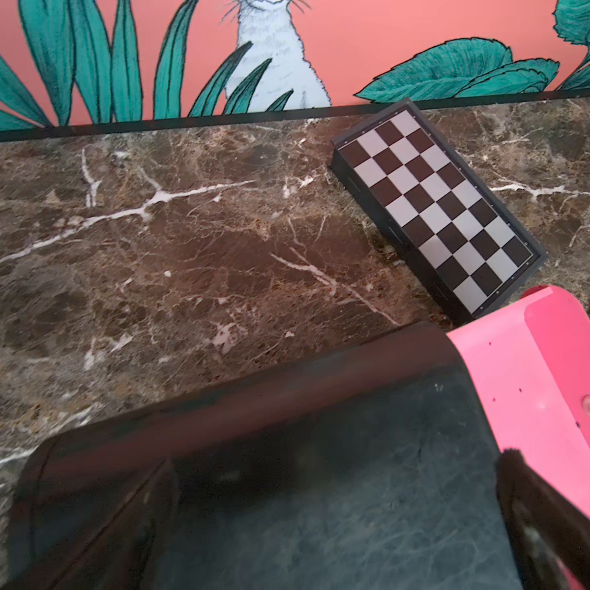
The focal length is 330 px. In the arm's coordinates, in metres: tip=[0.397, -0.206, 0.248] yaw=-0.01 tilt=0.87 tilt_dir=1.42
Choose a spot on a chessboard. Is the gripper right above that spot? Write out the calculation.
Chessboard: pixel (468, 250)
Where the gripper would land: (316, 461)
Gap right in the picture ≈ 0.178 m
Gap up in the picture ≈ 0.181 m
Picture right, in the arm's axes = (cos(yaw), sin(yaw)) = (cos(-0.01), sin(-0.01)) = (1.000, -0.010)
Picture up, in the arm's axes = (-sin(yaw), cos(yaw)) = (0.010, 1.000)
Move = gap right · picture right + gap up · picture up = 0.178 · (1.000, -0.010) + 0.181 · (0.010, 1.000) = (0.180, 0.179) m
New position = tip + move = (0.397, -0.206) + (0.180, 0.179) = (0.577, -0.027) m
Length of the move = √(0.180² + 0.179²) = 0.254 m
Lined up (within 0.02 m)? 0.254 ≥ 0.02, so no
